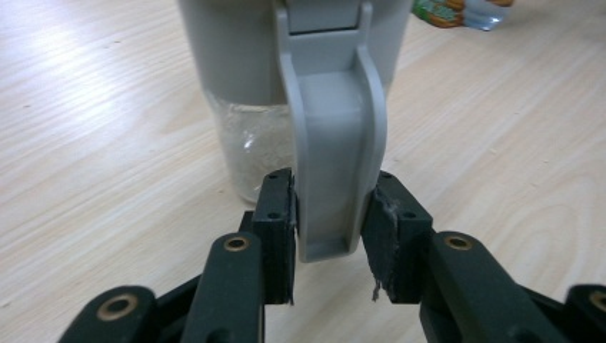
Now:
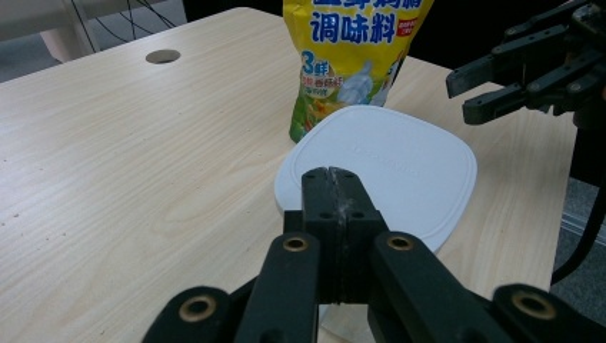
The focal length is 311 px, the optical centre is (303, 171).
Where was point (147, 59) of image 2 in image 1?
out of view
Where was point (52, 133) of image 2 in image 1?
out of view
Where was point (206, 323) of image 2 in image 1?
on the gripper
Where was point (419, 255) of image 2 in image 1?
on the gripper
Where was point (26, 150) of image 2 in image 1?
out of view
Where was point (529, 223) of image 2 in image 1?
out of view
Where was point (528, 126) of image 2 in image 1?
out of view
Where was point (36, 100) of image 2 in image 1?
out of view
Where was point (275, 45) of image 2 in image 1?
out of view
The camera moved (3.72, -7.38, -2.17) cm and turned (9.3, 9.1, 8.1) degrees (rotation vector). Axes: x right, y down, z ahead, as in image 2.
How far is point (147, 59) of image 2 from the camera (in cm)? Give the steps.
In image 1: out of view, so can't triangulate
Depth by eye ~ 44.3 cm
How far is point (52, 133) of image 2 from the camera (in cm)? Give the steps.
In image 1: out of view, so can't triangulate
Depth by eye ~ 31.6 cm
